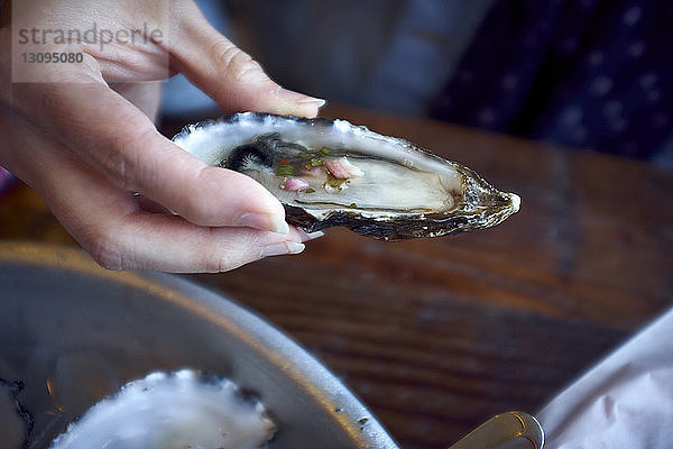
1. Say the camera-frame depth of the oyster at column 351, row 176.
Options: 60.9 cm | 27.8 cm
27.8 cm
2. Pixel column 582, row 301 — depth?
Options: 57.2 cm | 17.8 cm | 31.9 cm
31.9 cm
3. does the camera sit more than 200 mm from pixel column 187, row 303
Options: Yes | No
Yes
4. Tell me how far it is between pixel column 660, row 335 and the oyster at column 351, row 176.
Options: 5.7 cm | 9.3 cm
9.3 cm
